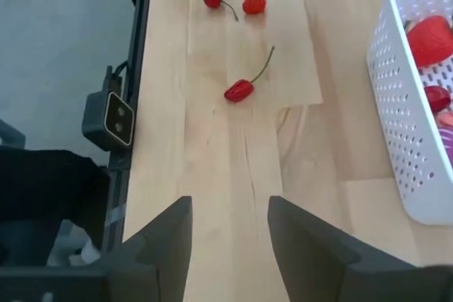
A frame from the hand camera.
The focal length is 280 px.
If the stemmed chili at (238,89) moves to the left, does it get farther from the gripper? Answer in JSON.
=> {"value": false}
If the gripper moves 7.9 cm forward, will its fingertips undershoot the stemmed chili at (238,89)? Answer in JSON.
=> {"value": true}
